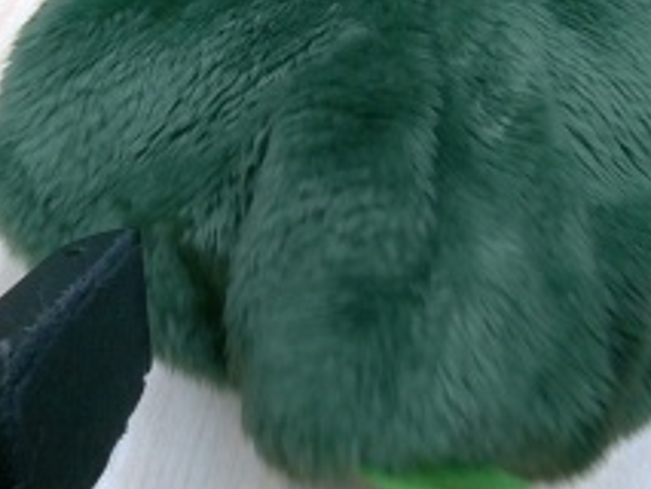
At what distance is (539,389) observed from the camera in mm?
108

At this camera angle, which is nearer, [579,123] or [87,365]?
[87,365]

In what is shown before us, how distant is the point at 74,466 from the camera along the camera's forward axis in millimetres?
78

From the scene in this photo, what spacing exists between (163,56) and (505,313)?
3.01 inches

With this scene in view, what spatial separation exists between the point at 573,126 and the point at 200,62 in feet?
0.222

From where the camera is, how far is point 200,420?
0.503 feet

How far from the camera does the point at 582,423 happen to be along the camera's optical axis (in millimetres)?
111

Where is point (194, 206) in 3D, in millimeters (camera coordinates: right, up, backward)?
(-23, 7, -118)

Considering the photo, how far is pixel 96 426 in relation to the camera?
8.4 centimetres

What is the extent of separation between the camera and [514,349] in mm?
107

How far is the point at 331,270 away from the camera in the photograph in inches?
4.20

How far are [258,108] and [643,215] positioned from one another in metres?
0.068

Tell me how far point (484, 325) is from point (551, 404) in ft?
0.059

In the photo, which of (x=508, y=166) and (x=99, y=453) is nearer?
(x=99, y=453)

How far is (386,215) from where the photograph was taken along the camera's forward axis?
0.347 ft

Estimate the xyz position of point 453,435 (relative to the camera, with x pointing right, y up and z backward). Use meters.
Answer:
(0.020, -0.030, -0.105)

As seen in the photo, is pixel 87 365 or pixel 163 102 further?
pixel 163 102
